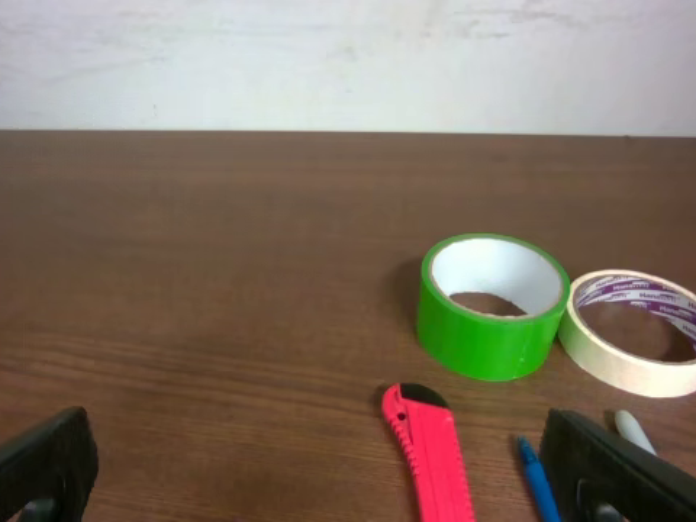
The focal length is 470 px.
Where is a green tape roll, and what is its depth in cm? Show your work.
Pixel: (492, 347)
Edges: (422, 284), (555, 328)
Apparent span = √((555 - 422)² + (328 - 284)²) = 140 px
True span ≈ 8.0 cm
Distance from the camera = focal length × true span / apparent span = 470 × 8.0 / 140 = 26.9 cm
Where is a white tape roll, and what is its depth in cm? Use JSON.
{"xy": [650, 377], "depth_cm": 26.8}
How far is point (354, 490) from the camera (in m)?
0.242
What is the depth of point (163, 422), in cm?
28.1
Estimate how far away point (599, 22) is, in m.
0.494
